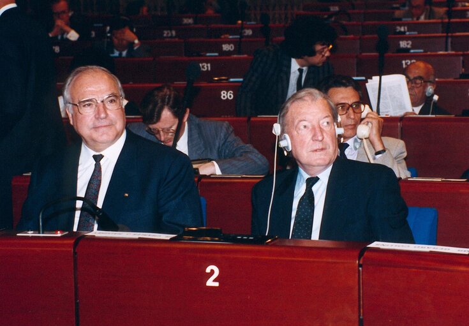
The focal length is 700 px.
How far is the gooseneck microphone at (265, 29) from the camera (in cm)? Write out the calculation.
Edge pixels: (264, 12), (267, 46)
Real size across the view ≈ 35.9 cm
Size in the image = √((267 - 264)² + (46 - 12)²) = 34 px
Depth = focal length × real size / size in the image = 700 × 35.9 / 34 = 739.1 cm
